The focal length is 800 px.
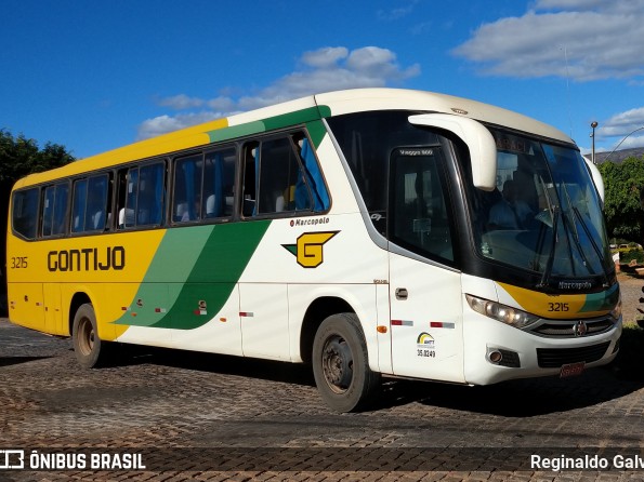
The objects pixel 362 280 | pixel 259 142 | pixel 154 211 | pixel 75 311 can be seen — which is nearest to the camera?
pixel 362 280

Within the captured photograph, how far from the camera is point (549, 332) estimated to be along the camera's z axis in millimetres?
7726

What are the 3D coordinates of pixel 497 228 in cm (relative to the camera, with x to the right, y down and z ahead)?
(169, -12, 770)

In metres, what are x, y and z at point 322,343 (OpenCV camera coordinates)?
(0.00, 1.15, 8.97)

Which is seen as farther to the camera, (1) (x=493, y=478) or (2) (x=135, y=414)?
(2) (x=135, y=414)

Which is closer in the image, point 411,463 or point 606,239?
point 411,463

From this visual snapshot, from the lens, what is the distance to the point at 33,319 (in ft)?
52.0

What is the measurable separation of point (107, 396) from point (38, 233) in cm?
611

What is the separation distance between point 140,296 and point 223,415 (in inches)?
158

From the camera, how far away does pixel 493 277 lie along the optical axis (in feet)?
24.5

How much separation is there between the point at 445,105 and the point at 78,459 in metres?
4.89

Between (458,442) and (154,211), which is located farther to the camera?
(154,211)

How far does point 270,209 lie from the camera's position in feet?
31.9

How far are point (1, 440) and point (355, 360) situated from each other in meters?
3.62

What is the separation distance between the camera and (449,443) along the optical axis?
702 cm

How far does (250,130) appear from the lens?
33.3ft

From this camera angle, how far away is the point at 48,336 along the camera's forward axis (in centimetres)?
2102

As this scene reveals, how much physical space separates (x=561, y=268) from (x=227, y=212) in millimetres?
4423

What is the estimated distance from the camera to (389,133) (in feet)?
27.5

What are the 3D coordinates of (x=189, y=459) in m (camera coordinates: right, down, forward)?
(-1.12, 1.86, 6.79)

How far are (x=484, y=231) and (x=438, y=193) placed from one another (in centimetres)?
60

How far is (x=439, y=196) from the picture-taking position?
7.84 m

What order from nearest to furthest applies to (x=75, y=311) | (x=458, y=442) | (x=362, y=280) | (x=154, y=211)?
(x=458, y=442) → (x=362, y=280) → (x=154, y=211) → (x=75, y=311)
